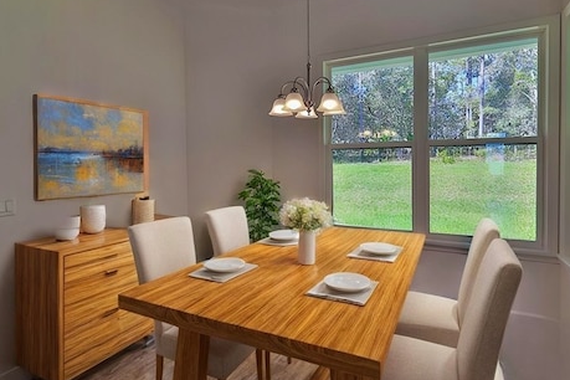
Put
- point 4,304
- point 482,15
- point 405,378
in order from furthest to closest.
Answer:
point 482,15
point 4,304
point 405,378

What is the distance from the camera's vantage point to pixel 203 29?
342 centimetres

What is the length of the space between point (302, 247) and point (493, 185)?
5.96 feet

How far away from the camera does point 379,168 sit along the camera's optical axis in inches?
122

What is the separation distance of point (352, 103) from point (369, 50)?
0.49 meters

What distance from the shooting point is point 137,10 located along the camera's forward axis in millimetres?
2869

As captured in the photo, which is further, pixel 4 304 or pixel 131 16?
pixel 131 16

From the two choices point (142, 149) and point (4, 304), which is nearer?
point (4, 304)

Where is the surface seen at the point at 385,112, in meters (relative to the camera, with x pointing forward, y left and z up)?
(3.03, -0.90, 0.70)

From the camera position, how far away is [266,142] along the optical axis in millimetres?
3416

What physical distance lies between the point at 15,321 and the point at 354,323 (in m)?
2.20

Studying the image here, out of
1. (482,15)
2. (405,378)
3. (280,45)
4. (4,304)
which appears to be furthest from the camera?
(280,45)

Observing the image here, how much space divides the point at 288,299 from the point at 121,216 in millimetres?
2012

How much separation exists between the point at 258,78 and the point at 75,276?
237 centimetres

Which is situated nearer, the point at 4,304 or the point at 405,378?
the point at 405,378

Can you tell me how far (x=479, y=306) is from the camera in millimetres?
1191

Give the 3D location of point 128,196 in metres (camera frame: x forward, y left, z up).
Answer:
(2.87, 1.34, -0.05)

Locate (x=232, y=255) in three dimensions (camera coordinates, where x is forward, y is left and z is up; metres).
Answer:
(2.06, 0.32, -0.39)

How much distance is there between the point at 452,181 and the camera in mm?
2845

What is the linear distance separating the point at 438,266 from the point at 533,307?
0.66 m

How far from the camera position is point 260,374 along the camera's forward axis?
194 centimetres

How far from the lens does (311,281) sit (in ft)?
5.26

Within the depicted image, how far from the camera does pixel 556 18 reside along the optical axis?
234cm
